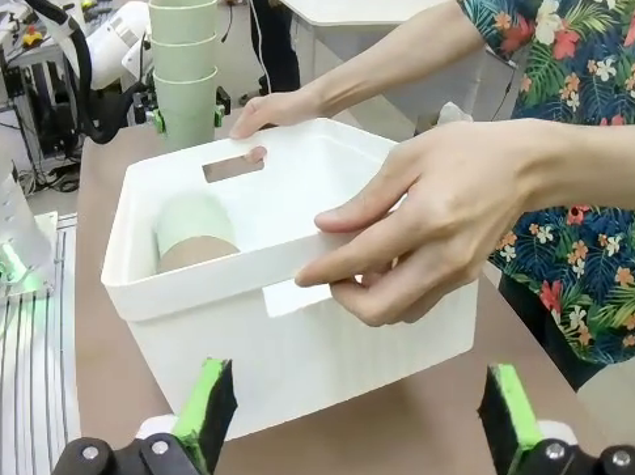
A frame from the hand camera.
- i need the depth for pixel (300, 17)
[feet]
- 5.7 ft
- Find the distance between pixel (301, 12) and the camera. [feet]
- 5.6 ft
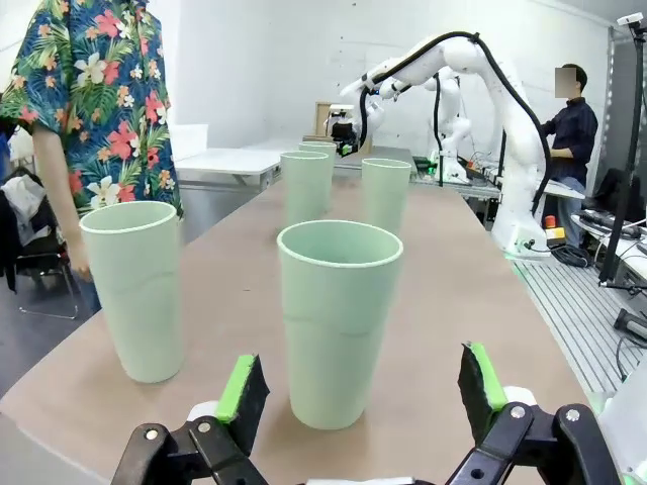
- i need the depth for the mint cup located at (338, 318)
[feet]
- 0.8 ft
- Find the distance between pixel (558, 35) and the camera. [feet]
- 9.1 ft
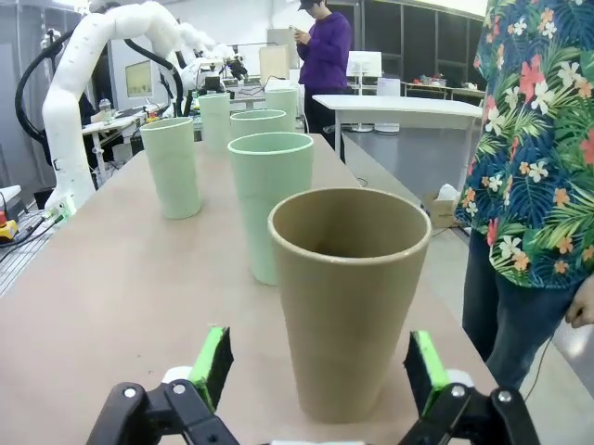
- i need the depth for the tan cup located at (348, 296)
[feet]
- 0.5 ft
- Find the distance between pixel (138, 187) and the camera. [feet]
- 2.3 ft
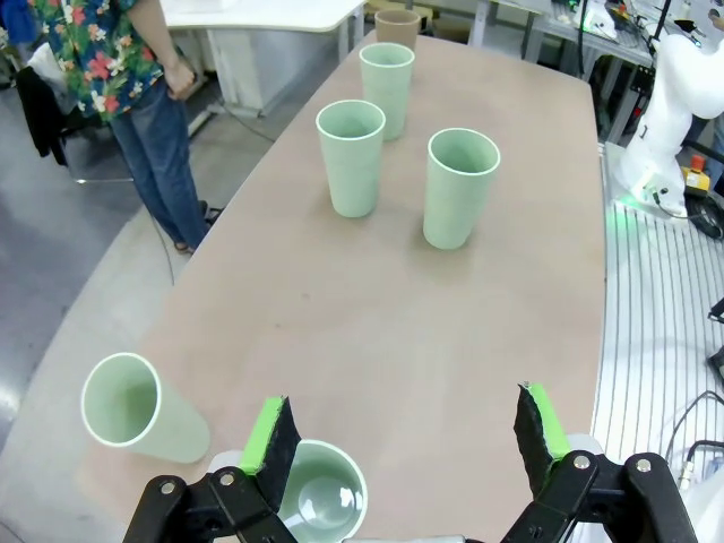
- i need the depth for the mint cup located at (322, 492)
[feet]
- 1.3 ft
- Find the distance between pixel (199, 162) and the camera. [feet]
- 6.8 ft
